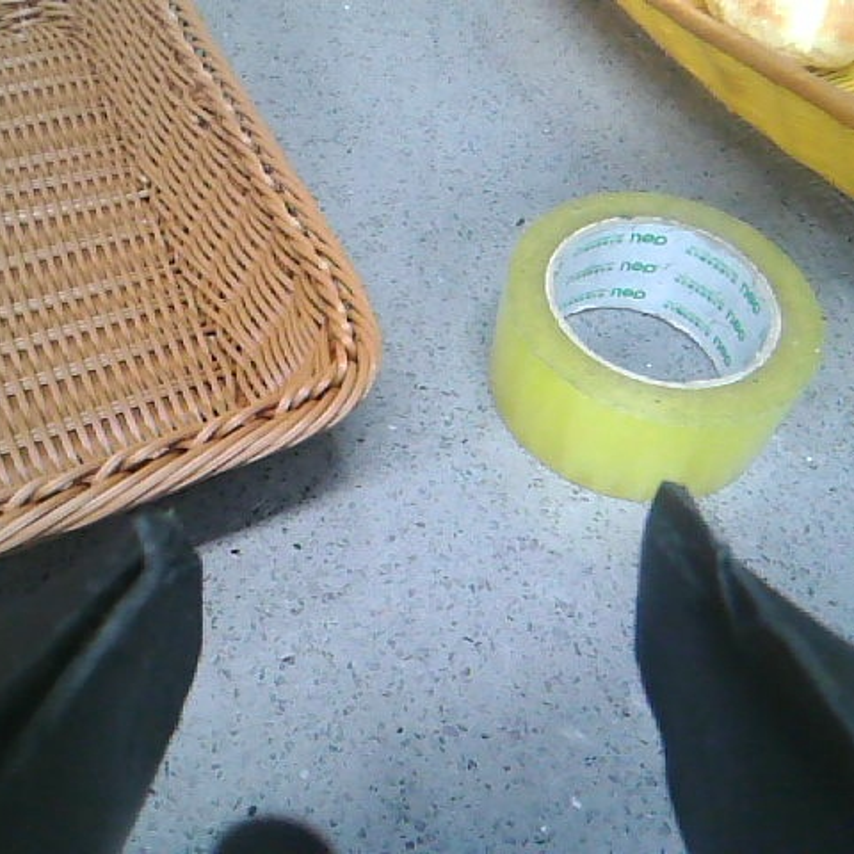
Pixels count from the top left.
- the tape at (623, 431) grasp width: 102 millimetres
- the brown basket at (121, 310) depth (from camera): 326 millimetres
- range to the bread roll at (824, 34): 439 millimetres
